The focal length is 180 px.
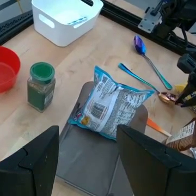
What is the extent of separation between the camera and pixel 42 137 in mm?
83

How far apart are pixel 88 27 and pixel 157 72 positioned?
0.255 metres

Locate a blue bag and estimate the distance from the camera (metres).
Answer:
(109,103), 0.324 metres

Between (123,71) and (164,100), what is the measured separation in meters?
0.136

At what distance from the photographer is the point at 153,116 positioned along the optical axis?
1.531 ft

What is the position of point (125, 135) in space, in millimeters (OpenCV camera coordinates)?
(14, 20, 95)

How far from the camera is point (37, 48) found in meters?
0.475

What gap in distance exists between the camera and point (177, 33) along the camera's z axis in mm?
708

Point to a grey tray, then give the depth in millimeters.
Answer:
[85, 162], 342 millimeters

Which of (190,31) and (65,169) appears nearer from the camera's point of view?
(65,169)

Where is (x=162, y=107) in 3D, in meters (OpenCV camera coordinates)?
(0.166, 0.025, 0.492)

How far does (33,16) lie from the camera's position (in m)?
0.520

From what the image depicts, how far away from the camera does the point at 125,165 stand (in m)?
0.096

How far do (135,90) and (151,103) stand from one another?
190mm

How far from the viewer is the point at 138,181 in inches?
3.25

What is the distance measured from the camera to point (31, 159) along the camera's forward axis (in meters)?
0.061

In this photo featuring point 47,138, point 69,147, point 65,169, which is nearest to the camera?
point 47,138

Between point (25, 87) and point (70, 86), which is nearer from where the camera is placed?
point (25, 87)

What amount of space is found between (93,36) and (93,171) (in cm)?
41.8
